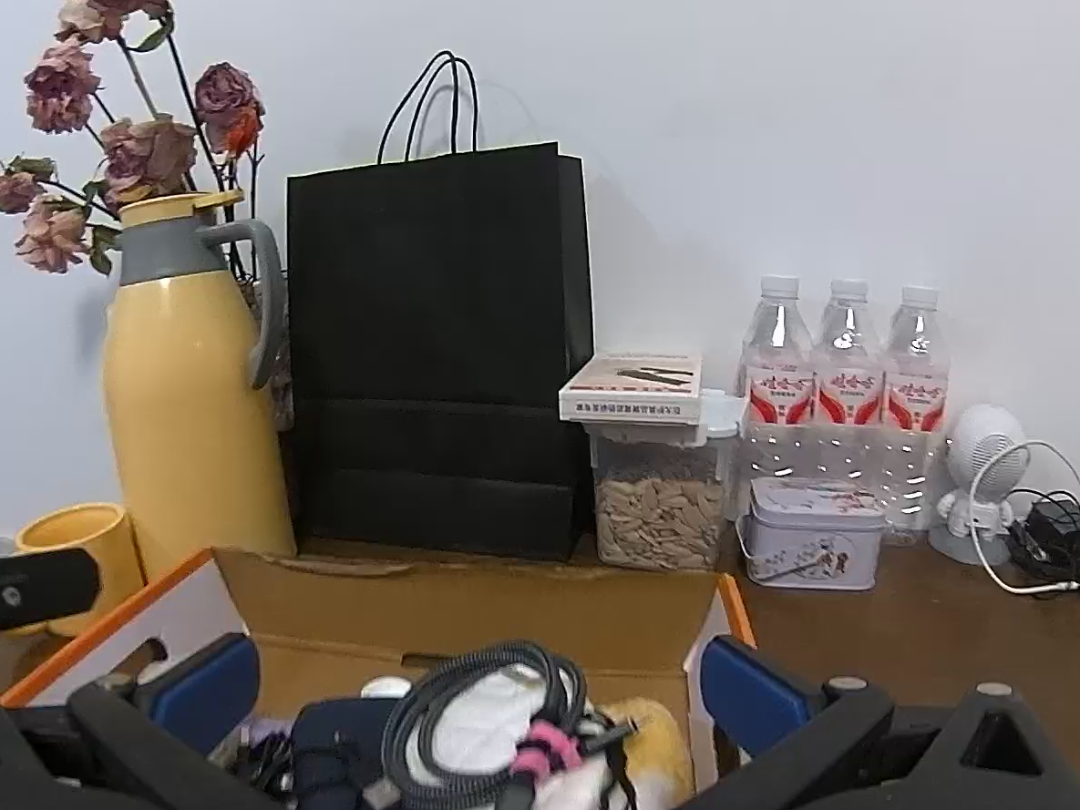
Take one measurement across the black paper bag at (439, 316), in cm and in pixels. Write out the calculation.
Real span: about 32.8 cm
Edge pixels: (439, 155), (441, 547)
Span in the image = sqrt((441 - 439)^2 + (547 - 155)^2) = 392 px
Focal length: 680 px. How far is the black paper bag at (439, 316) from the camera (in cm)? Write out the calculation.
Distance from the camera = focal length * real span / span in the image = 680 * 32.8 / 392 = 56.9 cm
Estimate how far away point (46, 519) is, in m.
0.482
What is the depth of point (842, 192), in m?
0.491
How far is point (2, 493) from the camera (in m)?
1.002
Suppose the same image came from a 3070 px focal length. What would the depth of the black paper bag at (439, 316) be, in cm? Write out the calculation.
Distance from the camera = focal length * real span / span in the image = 3070 * 32.8 / 392 = 256.9 cm
